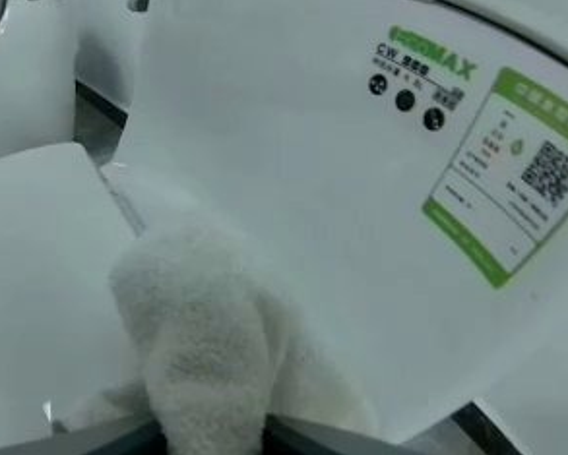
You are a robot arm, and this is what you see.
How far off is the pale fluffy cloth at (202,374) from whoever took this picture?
The depth is 8.1 cm.
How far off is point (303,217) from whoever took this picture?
The depth is 18.1 cm.
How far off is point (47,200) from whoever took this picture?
The depth is 17.5 cm.
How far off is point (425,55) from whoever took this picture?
The depth is 12.1 cm.
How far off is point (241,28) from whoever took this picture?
The depth is 17.7 cm.
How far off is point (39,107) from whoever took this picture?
The depth is 63.2 cm.
